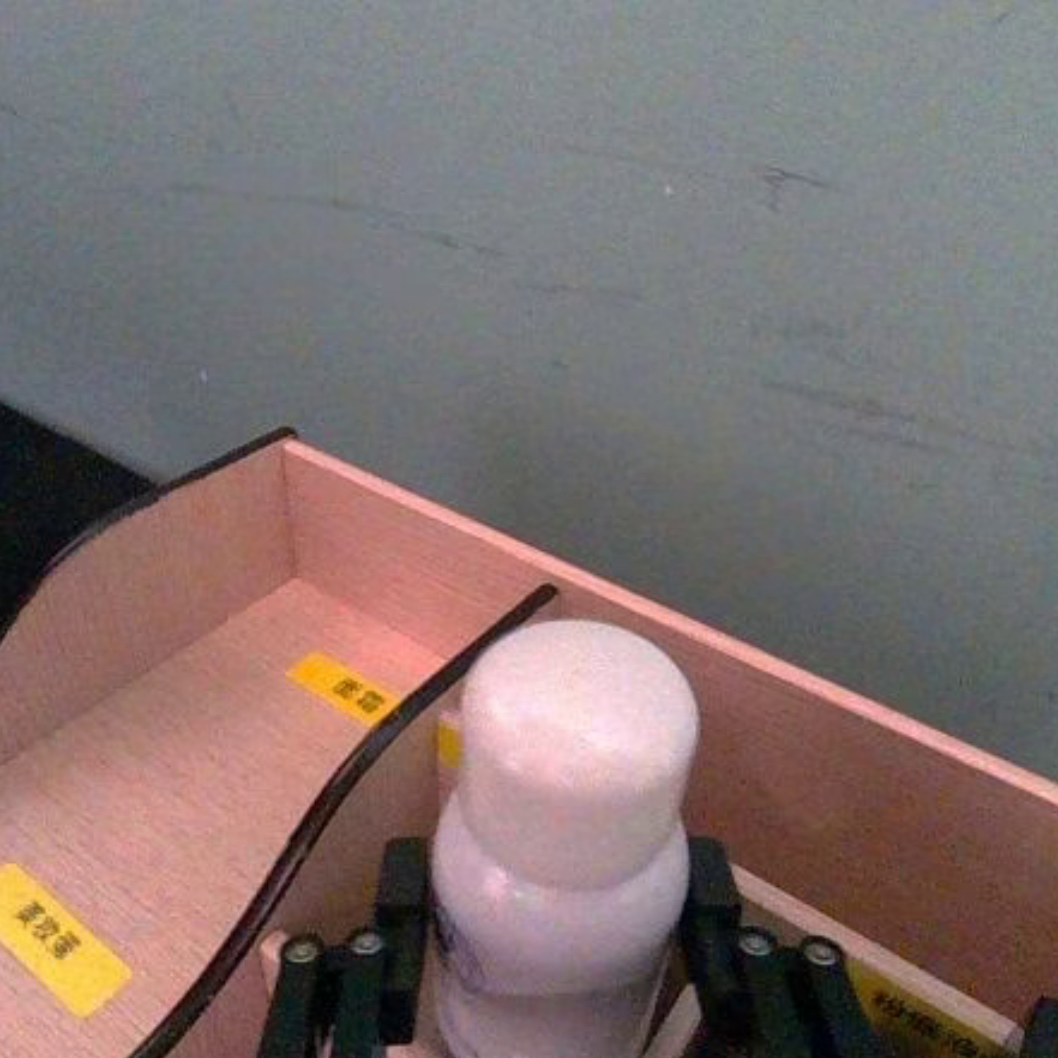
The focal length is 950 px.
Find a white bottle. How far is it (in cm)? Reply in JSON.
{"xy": [560, 840], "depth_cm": 13.9}
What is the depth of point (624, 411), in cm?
33.3
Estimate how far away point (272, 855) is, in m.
0.242
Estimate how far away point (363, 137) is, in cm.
34.0
